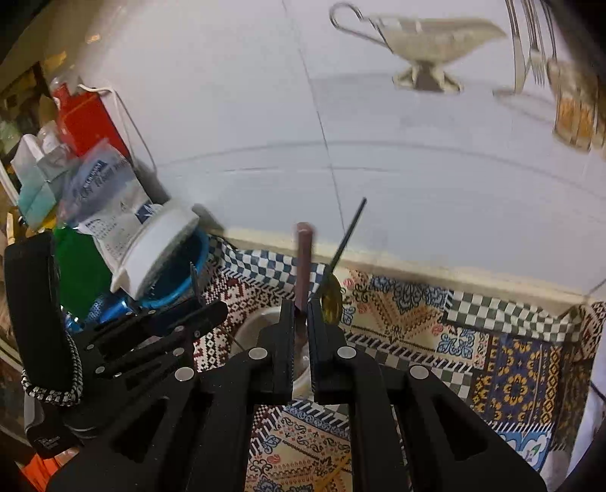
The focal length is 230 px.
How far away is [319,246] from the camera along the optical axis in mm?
335

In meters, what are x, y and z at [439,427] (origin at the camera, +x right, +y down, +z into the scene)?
(0.039, 0.049, 0.041)

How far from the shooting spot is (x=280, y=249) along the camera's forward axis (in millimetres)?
368

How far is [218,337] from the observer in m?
0.326

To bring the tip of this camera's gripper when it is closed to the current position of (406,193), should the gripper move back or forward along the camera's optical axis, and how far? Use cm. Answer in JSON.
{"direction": "forward", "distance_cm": 8.0}

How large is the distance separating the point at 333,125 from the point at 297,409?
30.7cm

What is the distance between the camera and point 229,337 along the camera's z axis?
322 millimetres

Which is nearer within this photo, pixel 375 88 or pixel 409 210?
pixel 375 88

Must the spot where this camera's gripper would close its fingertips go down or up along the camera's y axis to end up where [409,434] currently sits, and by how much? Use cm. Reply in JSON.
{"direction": "down", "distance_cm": 1.9}

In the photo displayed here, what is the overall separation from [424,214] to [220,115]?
9.88 inches

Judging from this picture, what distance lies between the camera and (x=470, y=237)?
203 mm

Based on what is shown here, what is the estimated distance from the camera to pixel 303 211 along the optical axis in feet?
0.983

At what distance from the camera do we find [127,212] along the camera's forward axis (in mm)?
311

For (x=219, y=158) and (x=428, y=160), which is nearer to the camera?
(x=428, y=160)

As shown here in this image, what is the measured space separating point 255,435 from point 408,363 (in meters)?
0.206

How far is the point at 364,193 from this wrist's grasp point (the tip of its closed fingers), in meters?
0.158

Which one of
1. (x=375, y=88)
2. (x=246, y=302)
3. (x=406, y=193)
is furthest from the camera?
(x=246, y=302)

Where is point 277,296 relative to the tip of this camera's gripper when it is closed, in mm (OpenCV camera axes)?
(-30, 34, 220)

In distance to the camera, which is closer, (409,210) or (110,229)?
(409,210)

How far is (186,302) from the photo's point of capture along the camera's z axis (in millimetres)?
172

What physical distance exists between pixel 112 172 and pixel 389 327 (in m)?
0.486

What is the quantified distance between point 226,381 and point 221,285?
13.80 inches

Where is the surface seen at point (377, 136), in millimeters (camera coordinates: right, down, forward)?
(70, -99, 179)

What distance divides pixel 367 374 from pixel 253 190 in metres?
0.284

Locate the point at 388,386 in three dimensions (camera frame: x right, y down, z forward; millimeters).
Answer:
(30, 45, 63)

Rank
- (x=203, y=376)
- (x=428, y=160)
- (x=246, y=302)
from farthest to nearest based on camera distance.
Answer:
(x=246, y=302), (x=428, y=160), (x=203, y=376)

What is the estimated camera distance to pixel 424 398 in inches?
2.04
